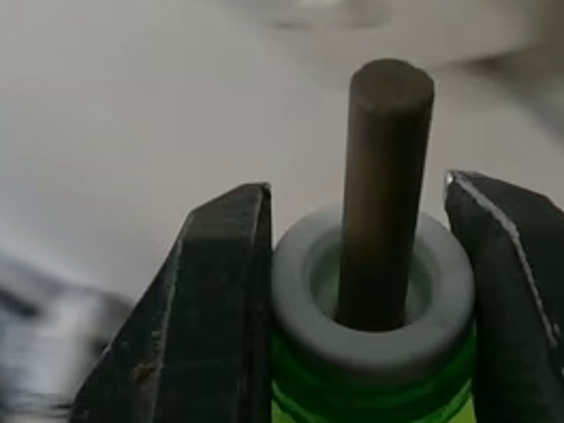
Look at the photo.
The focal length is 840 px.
<question>Compared with the spot at pixel (347, 214), is the spot at pixel (421, 28) closer to the camera? Reply YES or NO.</question>
<answer>NO</answer>
<question>The spot at pixel (468, 199) is how far from the camera?</question>
<answer>4 inches</answer>
<question>Need depth of the spot at pixel (460, 18) from the camera.</question>
<answer>7 inches</answer>
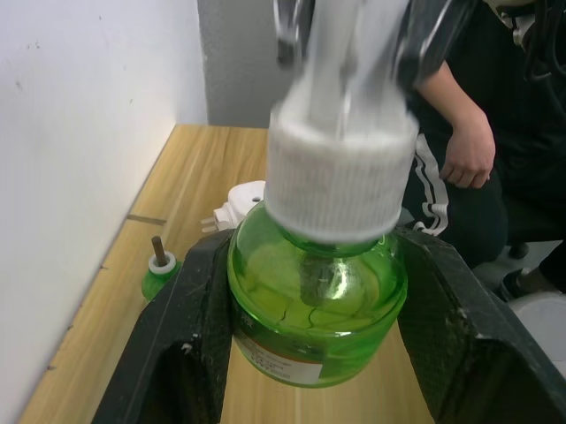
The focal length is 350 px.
<question>Compared with the spot at pixel (334, 382), is the smaller green bottle at (159, 270) closer to the camera? Reply YES or NO.</question>
<answer>NO</answer>
<question>The spot at pixel (428, 274) is how far from the camera?</question>
<answer>3 inches</answer>
<question>Need depth of the white ribbed cap at (341, 181) from the camera.</question>
<answer>2 inches</answer>
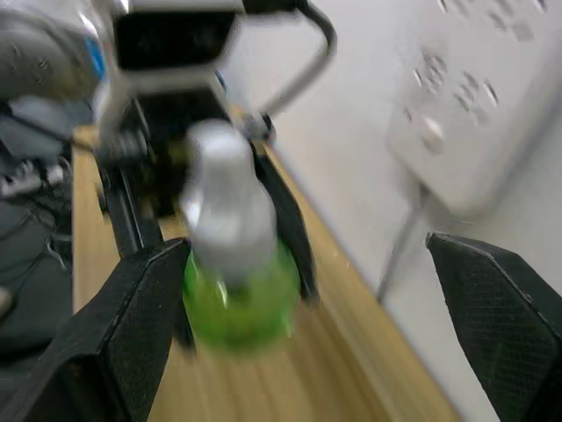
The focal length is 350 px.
<question>Compared with the spot at pixel (106, 27), is the spot at pixel (331, 333) closer to the camera? Reply YES or NO.</question>
<answer>NO</answer>
<question>The spot at pixel (125, 209) is how far from the camera?</question>
<answer>6 inches</answer>
<question>Need depth of the spot at pixel (79, 65) from the camera.</question>
<answer>9 inches</answer>
